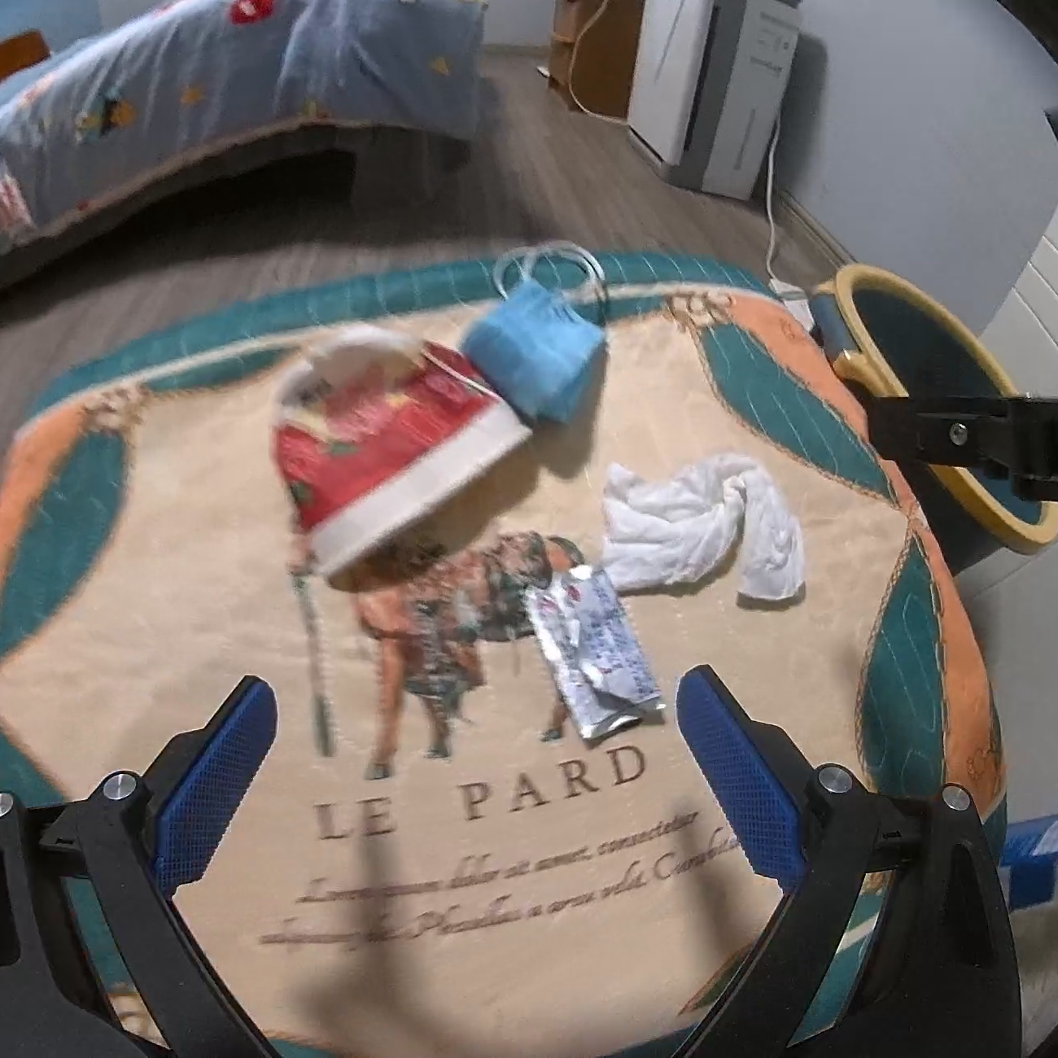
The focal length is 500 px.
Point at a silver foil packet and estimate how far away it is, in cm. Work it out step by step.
Position in the image: (589, 644)
Opposite edges: (551, 668), (632, 632)
Size in pixels = √((632 − 551)² + (668 − 632)²) = 89 px
Real size ≈ 3.1 cm
Distance from the camera = focal length × real size ÷ size in pixels = 500 × 3.1 ÷ 89 = 17.4 cm
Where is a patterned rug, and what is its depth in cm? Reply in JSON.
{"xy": [521, 890], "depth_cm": 13.2}
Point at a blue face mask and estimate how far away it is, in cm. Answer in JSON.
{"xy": [535, 351], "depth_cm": 18.9}
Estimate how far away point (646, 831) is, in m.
0.14
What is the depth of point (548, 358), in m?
0.19
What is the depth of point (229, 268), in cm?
66.5
